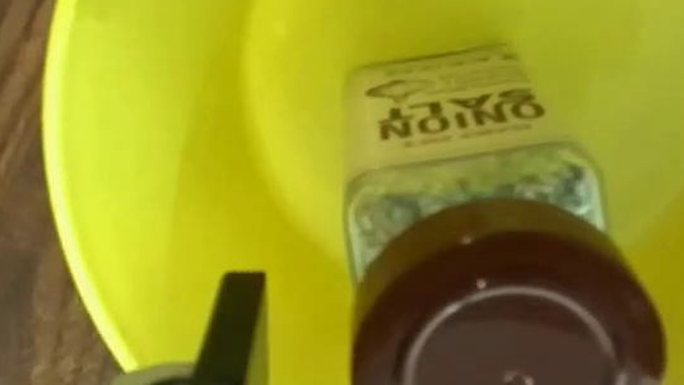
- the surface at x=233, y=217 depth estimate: 219mm.
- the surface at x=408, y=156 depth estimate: 159mm.
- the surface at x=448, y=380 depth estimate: 129mm.
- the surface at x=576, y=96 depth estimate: 228mm.
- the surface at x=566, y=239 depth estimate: 128mm.
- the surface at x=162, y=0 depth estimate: 181mm.
